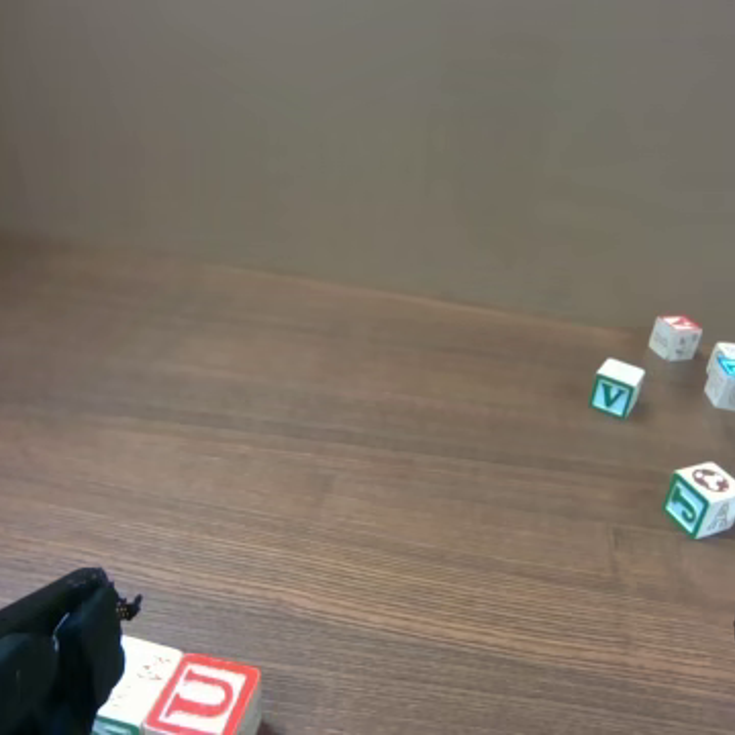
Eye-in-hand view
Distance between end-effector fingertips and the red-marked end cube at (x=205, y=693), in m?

0.178 m

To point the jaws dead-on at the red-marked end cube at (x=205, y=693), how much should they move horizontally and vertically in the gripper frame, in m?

left 0.083 m, then down 0.132 m

